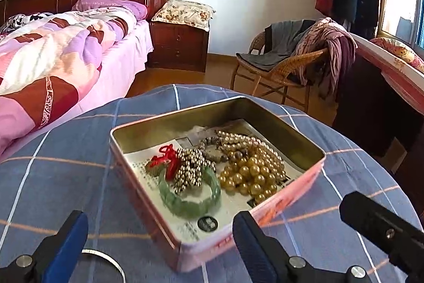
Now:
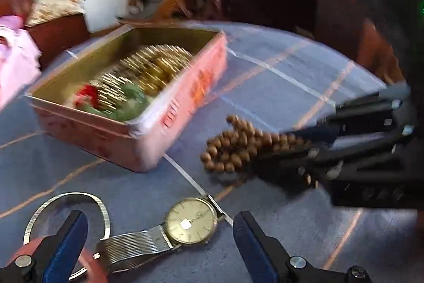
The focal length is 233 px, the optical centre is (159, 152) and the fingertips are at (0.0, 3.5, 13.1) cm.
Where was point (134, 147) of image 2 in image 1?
[178, 257]
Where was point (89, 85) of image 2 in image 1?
[174, 149]
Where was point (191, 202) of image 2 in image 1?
out of view
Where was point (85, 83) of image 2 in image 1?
[173, 141]
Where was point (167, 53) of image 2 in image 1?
[262, 149]
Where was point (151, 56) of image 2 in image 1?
[245, 144]
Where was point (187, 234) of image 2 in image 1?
out of view
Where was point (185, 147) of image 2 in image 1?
[224, 266]
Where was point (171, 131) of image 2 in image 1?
[220, 249]
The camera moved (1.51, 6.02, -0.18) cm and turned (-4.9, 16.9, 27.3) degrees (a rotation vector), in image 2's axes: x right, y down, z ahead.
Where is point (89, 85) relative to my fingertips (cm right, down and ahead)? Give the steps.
Same point in image 1: (174, 149)
Lens distortion: too large to triangulate
Depth ~ 23.3 cm
Right of the camera ~ -7.5 cm
Down from the camera ~ -7.1 cm
Offset = (right, down, depth) - fingertips = (-7.5, -7.1, 23.3) - (0.0, 3.5, 13.1) = (-7.5, -10.6, 10.2) cm
Would the fingertips close on that exact spot? no
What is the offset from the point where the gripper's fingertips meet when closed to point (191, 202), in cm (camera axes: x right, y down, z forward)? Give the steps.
Same point in image 1: out of view, so can't triangulate
Depth ~ 13.5 cm
Right of the camera = (x - centre x) * depth / focal length = (191 - 159) * 13.5 / 233 = 1.9 cm
Down from the camera = (y - centre y) * depth / focal length = (202 - 152) * 13.5 / 233 = 2.9 cm
Offset = (right, down, depth) - fingertips = (1.9, 2.9, 13.5) - (0.0, 3.5, 13.1) = (1.9, -0.6, 0.4) cm
Would the fingertips close on that exact spot? maybe
